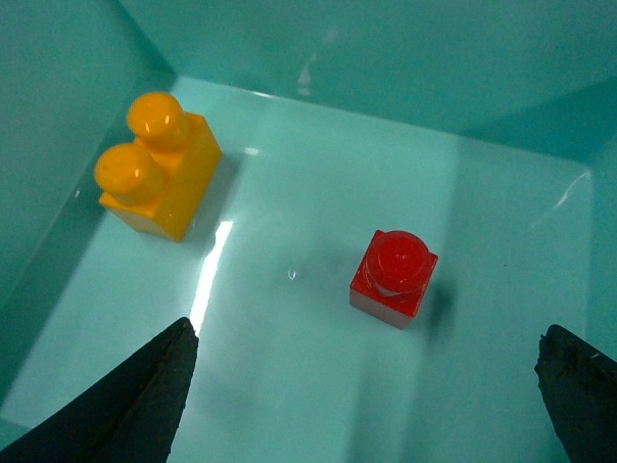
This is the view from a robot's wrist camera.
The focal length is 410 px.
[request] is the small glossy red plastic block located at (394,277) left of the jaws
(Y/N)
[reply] N.
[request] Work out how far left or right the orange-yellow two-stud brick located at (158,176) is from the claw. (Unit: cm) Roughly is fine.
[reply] left by 9
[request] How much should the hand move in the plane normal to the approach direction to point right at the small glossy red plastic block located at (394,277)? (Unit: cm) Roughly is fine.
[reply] right by 2; down by 3
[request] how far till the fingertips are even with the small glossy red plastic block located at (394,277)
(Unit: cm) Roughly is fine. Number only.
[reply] 5
